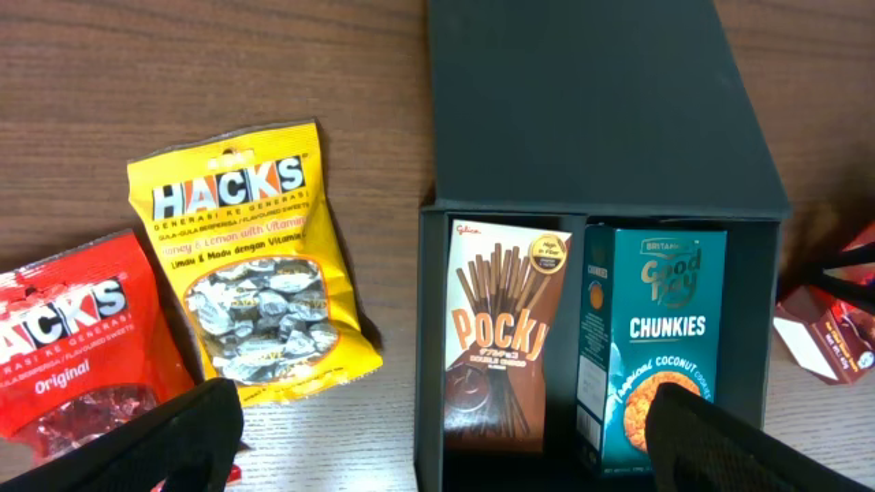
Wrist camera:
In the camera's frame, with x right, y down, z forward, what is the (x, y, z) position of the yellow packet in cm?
(-12.3, -2.5, 25.8)
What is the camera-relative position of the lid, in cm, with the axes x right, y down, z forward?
(8.7, -7.0, 24.6)
